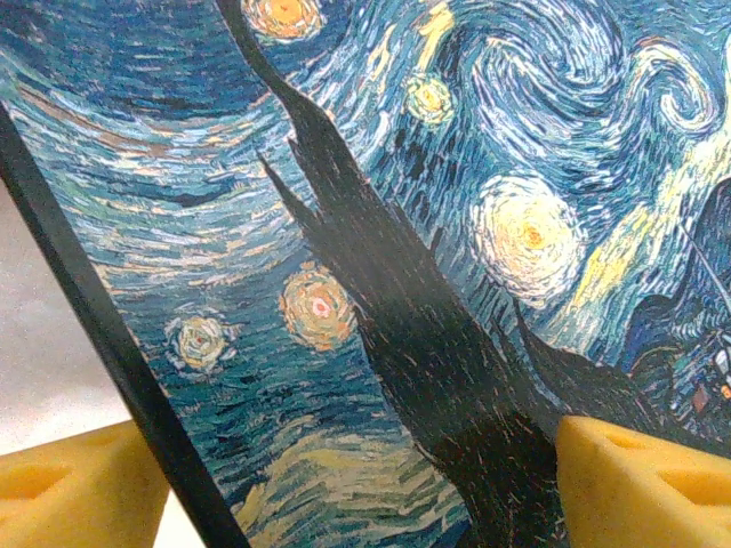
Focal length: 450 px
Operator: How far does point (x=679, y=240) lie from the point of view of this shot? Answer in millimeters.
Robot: 119 mm.
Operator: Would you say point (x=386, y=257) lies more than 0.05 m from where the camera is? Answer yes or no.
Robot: Yes.
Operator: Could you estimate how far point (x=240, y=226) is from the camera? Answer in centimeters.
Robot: 8.2 cm.
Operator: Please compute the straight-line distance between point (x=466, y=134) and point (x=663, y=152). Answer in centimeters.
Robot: 6.4 cm.
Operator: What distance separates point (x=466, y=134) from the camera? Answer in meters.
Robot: 0.103 m.
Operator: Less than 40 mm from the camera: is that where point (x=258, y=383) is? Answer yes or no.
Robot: No.
